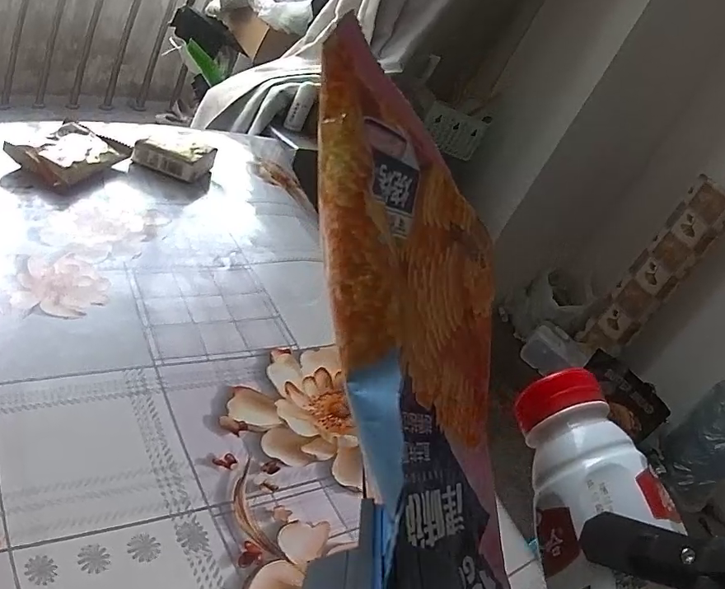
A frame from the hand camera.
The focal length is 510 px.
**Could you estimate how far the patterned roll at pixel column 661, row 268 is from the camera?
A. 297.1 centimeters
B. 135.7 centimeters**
B

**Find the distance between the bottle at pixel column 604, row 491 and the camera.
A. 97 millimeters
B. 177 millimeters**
B

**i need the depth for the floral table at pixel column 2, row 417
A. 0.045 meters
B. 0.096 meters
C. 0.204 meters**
C

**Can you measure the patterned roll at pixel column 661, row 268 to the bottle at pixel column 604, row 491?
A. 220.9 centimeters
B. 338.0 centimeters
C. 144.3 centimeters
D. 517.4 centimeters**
C

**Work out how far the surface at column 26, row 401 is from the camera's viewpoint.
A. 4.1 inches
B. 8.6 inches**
B

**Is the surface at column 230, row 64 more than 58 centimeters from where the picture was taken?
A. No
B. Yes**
B

